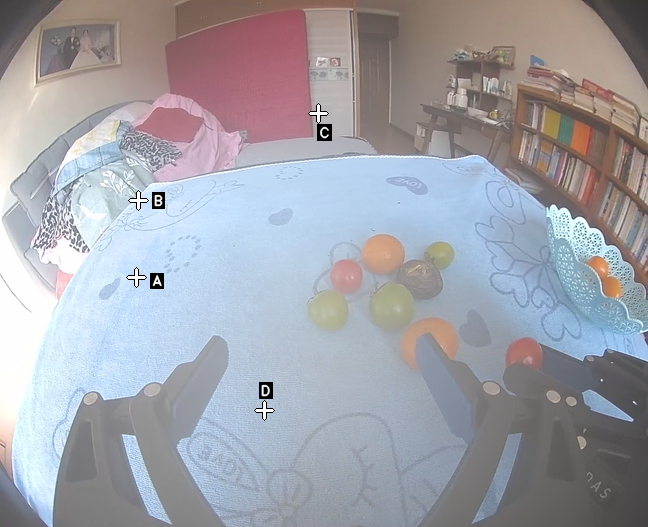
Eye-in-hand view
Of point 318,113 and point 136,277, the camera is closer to point 136,277.
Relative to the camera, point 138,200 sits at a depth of three hundred eighty-four millimetres.
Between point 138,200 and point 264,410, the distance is four hundred sixty-four millimetres.
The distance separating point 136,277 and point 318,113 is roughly three thousand two hundred sixteen millimetres.
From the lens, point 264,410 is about one hundred thirty-nine millimetres away.
